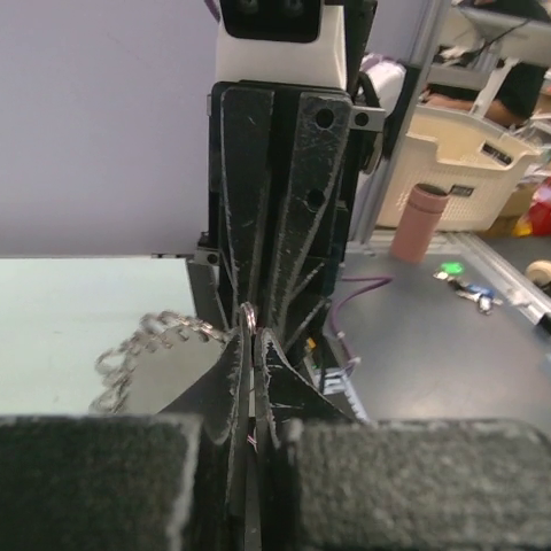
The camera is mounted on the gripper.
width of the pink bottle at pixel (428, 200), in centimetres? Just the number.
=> 6.1
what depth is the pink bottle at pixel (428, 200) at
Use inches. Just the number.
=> 29.7
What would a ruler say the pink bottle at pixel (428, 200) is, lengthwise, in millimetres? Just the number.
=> 141
